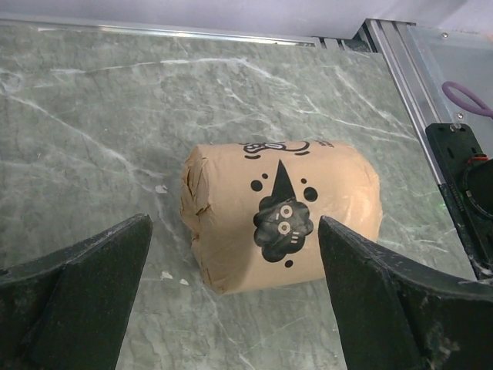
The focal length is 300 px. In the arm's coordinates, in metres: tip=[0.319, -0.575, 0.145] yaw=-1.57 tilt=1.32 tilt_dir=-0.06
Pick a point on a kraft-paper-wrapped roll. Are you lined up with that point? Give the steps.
Kraft-paper-wrapped roll: at (256, 200)
Where the gripper would land if lowered vertically: (235, 243)
Error right in the image ≈ 0.011 m
Error up in the image ≈ 0.026 m
Image right, in the arm's axes = (cos(yaw), sin(yaw)) = (cos(-1.57), sin(-1.57)) = (0.001, -1.000)
Image up, in the arm's axes = (-sin(yaw), cos(yaw)) = (1.000, 0.001)
Move = error right * image right + error up * image up = 0.011 * (0.001, -1.000) + 0.026 * (1.000, 0.001) = (0.026, -0.011) m
Goal = tip + move = (0.319, -0.575) + (0.026, -0.011) = (0.345, -0.586) m
Distance to move = sqrt(0.026^2 + (-0.011)^2) = 0.028 m
Lined up (within 0.02 m)? 0.028 >= 0.02, so no
